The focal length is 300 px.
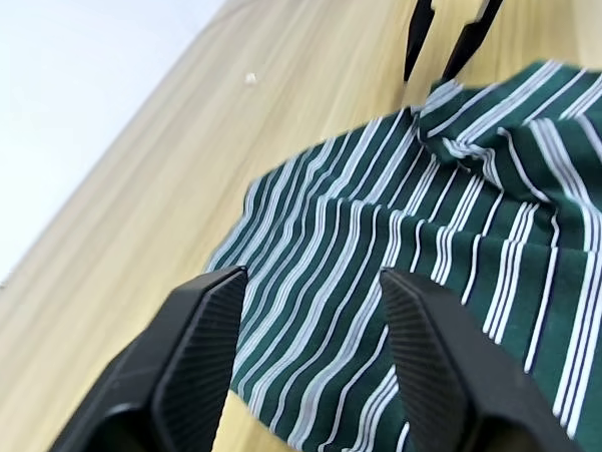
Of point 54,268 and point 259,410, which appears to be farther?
point 54,268

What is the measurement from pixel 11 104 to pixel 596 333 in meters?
0.83

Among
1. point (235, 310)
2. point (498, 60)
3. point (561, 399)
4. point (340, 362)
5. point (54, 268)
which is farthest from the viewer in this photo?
point (54, 268)

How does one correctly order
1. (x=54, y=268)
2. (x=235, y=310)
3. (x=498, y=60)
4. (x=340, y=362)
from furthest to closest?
1. (x=54, y=268)
2. (x=498, y=60)
3. (x=340, y=362)
4. (x=235, y=310)

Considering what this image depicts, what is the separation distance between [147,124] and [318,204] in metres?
0.58

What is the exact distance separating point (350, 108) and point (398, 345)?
0.31 metres

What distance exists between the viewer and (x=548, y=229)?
0.17 m

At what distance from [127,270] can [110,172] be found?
329mm

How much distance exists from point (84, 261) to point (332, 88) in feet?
1.44

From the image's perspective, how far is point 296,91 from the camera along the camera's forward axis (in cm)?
43.3

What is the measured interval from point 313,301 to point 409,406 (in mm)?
155

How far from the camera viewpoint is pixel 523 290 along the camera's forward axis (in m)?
0.16

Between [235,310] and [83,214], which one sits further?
[83,214]

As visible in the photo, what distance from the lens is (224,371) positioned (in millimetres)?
77

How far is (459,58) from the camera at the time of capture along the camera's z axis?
0.25 meters

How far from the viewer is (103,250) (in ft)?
1.48

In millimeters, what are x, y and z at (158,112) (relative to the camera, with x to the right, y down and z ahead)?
(-317, -251, 695)

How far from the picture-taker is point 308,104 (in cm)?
39.9

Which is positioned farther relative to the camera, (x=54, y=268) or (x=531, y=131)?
(x=54, y=268)

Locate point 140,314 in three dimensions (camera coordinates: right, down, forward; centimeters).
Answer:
(-17.4, 9.6, 32.6)

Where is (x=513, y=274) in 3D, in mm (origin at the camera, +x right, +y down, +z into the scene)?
(118, 27, 168)

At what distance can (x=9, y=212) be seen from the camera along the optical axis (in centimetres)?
56.9

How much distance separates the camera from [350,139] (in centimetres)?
31.0
